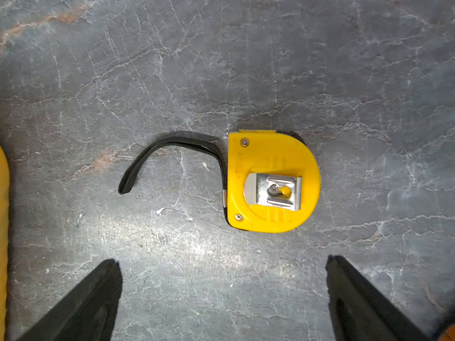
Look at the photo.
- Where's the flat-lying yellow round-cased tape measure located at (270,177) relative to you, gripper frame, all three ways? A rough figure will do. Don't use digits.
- Right: one inch, then up: zero inches, then forward: two inches
